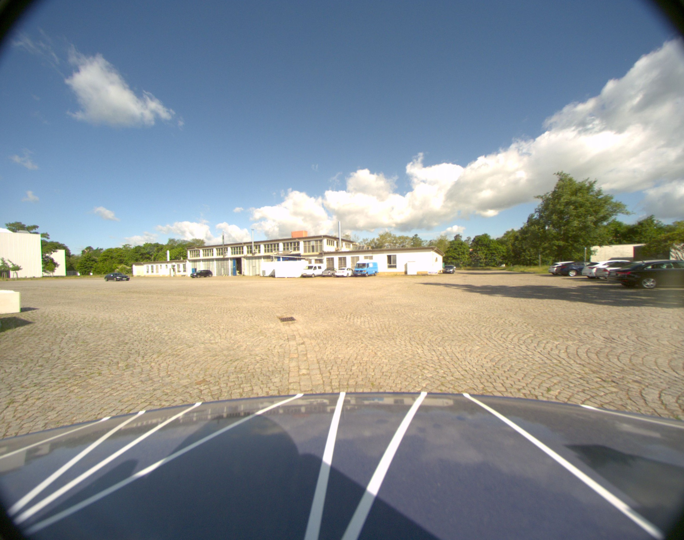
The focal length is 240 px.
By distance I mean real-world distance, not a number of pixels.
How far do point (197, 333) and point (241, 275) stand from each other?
4851 centimetres

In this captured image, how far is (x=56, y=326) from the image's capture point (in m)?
7.47

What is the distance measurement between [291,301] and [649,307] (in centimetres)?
1315

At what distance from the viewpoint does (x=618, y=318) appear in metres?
6.47

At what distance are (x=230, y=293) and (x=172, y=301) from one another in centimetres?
334

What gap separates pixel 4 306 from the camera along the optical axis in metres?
9.02

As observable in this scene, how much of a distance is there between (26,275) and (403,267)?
116 metres

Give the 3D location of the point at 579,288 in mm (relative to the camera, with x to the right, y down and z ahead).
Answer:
(14014, 917, 14267)

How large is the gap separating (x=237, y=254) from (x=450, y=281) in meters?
46.5

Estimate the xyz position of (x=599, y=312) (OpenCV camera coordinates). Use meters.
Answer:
(7.70, 1.20, 7.21)

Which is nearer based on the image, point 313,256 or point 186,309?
point 186,309

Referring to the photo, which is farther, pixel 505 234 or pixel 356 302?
pixel 505 234

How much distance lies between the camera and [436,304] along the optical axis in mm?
9200

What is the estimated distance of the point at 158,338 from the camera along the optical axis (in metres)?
5.95

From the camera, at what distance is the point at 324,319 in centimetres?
785

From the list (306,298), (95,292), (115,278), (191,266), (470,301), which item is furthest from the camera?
(191,266)

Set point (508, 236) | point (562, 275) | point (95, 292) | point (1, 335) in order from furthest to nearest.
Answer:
point (508, 236)
point (562, 275)
point (95, 292)
point (1, 335)

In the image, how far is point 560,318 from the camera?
6.67 m

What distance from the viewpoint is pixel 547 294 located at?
11891 millimetres

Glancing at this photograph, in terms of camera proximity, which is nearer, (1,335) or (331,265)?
(1,335)

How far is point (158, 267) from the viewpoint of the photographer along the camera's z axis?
67.3 m

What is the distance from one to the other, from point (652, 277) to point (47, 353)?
23.4 m

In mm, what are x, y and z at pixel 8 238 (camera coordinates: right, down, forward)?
(-101729, -10443, 72958)
